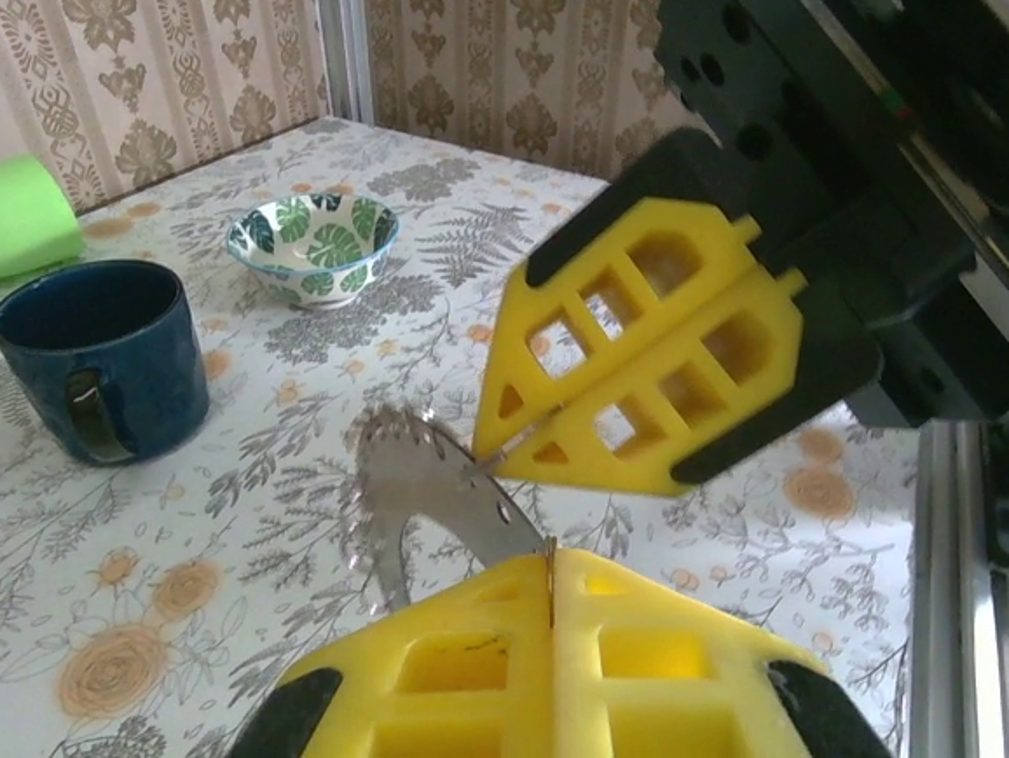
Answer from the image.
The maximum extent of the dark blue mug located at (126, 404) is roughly 11 centimeters.
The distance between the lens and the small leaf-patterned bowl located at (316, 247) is 55 centimeters.
